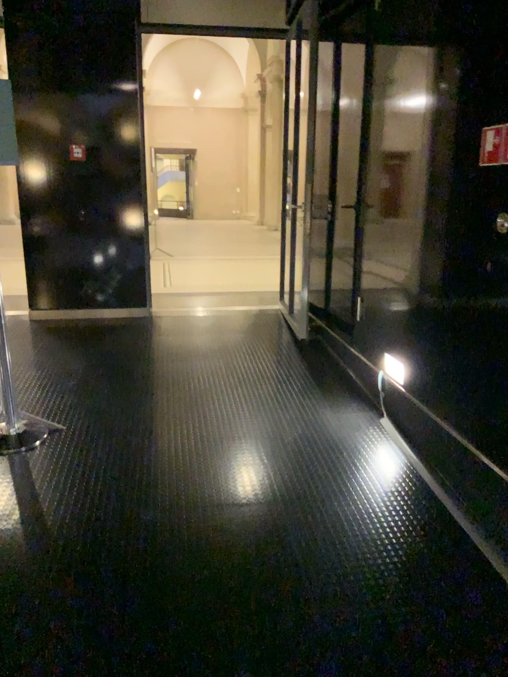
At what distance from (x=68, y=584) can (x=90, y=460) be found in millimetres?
887

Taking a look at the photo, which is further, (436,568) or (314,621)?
(436,568)

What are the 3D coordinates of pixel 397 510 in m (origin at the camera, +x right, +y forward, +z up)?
(0.64, 2.50, -0.79)

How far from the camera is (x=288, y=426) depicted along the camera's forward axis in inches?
129

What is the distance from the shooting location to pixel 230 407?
3480 mm

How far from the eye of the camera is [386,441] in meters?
3.09

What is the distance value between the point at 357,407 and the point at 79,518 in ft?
6.06

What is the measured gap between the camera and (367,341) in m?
3.83

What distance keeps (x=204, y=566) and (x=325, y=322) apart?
2516 millimetres

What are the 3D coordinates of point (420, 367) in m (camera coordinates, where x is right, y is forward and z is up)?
(0.96, 3.23, -0.21)

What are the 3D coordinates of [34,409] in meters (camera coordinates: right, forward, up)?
(-1.29, 3.33, -0.46)

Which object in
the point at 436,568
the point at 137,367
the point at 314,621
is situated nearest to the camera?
the point at 314,621

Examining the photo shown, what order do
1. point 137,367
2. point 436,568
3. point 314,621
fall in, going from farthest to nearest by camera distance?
point 137,367, point 436,568, point 314,621

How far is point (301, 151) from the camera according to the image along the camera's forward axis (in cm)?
415

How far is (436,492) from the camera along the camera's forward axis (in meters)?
2.63

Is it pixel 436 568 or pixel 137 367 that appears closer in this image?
pixel 436 568

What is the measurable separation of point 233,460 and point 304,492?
1.43ft

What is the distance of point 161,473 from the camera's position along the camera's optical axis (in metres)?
2.75

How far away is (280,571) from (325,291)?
2561 mm

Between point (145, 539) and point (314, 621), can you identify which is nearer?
point (314, 621)

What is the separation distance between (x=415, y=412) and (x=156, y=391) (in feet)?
5.42

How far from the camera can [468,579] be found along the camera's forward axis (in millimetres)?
2109

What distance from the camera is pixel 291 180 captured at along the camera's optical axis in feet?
13.9
